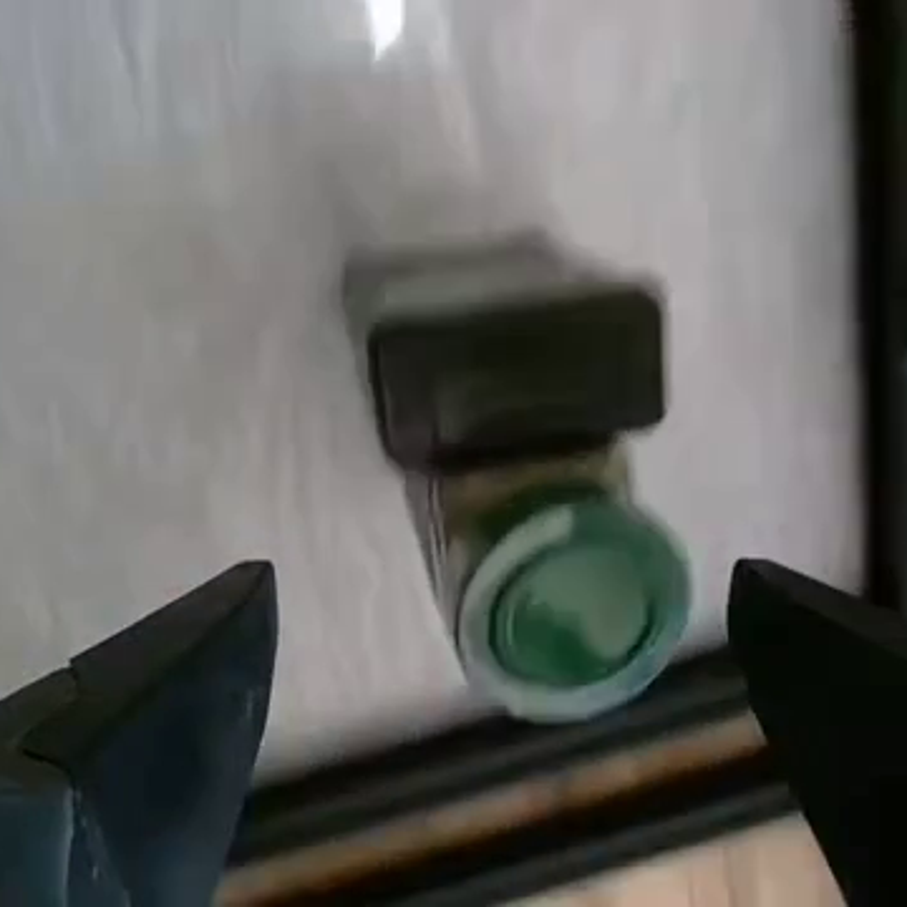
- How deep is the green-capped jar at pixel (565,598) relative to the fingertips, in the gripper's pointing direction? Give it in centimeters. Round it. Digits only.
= 3
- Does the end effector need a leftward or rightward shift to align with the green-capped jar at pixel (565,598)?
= right
